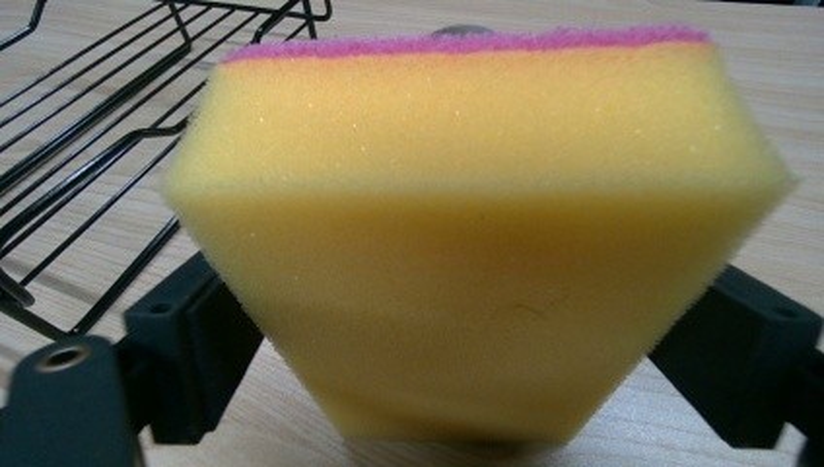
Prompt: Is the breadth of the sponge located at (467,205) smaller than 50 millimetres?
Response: No

